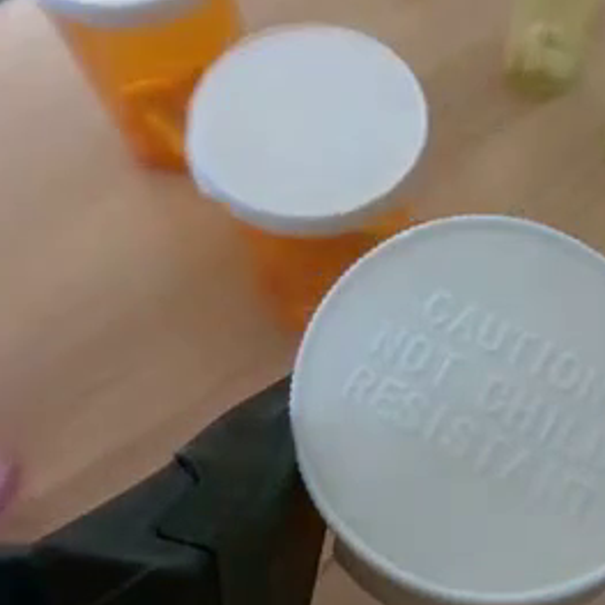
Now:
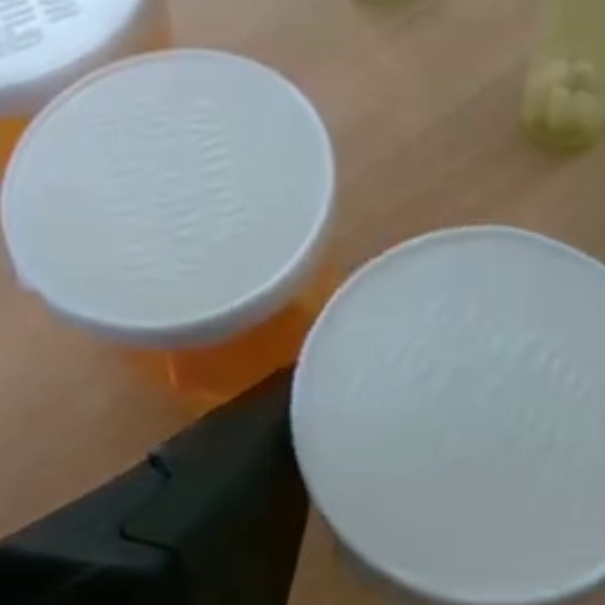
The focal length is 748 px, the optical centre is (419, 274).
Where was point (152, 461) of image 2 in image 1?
on the gripper
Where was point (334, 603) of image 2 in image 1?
hidden
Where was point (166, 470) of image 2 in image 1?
on the gripper
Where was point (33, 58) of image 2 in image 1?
out of view
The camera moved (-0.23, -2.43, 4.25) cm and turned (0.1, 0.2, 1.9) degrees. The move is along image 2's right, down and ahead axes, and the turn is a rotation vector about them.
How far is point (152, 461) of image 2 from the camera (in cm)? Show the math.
Match in image 1: it moves with the camera, so can't triangulate
Depth ≈ 7.3 cm
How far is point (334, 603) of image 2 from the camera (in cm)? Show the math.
Match in image 1: hidden, so can't triangulate
Depth ≈ 13.6 cm
